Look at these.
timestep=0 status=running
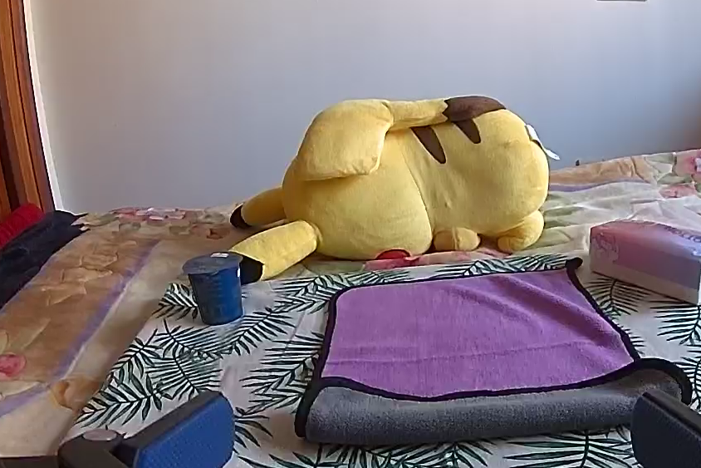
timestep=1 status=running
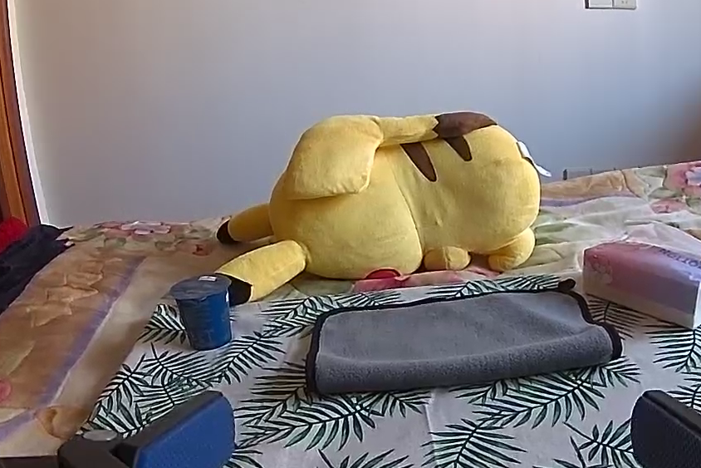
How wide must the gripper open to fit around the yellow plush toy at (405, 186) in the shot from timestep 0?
220 mm.
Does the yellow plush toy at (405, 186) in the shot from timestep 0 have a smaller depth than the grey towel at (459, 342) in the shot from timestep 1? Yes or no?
No.
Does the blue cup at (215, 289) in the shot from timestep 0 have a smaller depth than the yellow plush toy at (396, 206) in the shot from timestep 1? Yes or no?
Yes.
